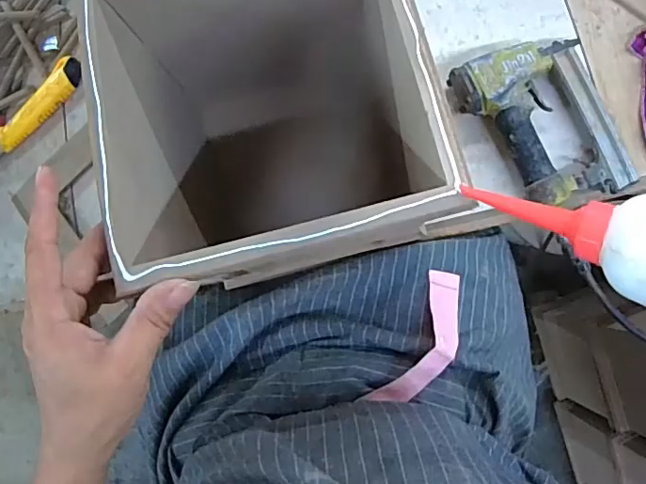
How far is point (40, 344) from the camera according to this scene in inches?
11.11

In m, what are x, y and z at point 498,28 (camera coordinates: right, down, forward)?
(0.193, -0.235, 0.592)

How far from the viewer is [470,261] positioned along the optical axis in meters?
0.56

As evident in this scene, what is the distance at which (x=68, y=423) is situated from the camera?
0.931 feet

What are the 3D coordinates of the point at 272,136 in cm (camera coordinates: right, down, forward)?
(-5.4, -10.9, 59.9)

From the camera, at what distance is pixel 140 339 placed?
0.969ft

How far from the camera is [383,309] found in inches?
21.64

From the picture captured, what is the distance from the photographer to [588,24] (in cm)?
58.0

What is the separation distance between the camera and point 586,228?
0.25 meters

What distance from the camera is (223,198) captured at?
58.8 cm

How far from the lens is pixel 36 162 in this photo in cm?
60.6
